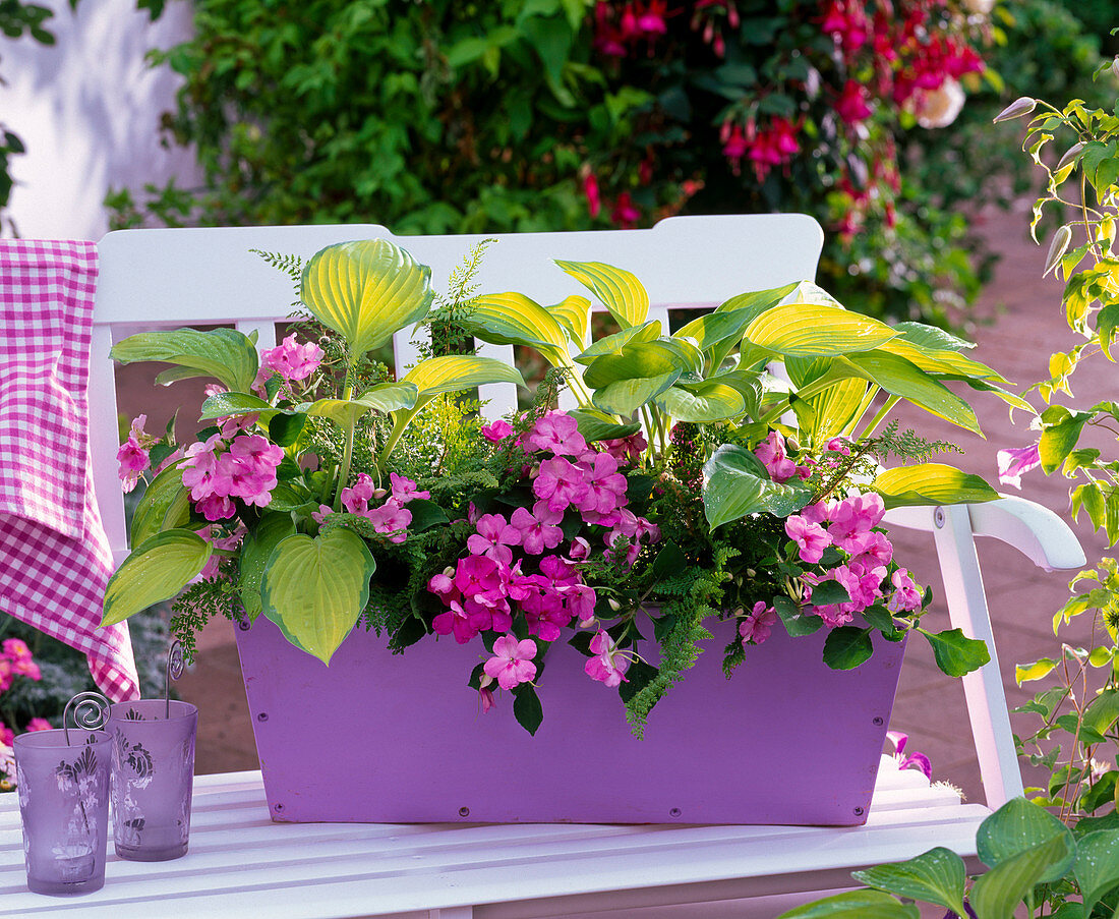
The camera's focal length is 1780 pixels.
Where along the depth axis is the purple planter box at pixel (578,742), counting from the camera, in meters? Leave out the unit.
1.38
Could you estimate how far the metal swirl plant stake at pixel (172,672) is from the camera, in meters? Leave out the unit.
1.39
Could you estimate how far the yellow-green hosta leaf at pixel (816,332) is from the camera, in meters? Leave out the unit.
1.35
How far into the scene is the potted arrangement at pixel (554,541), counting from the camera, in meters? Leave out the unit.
1.32
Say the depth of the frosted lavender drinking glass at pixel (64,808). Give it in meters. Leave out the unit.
1.28
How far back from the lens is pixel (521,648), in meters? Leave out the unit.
1.30
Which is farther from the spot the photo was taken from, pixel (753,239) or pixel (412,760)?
pixel (753,239)
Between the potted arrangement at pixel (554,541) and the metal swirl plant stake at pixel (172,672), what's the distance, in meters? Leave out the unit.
0.32
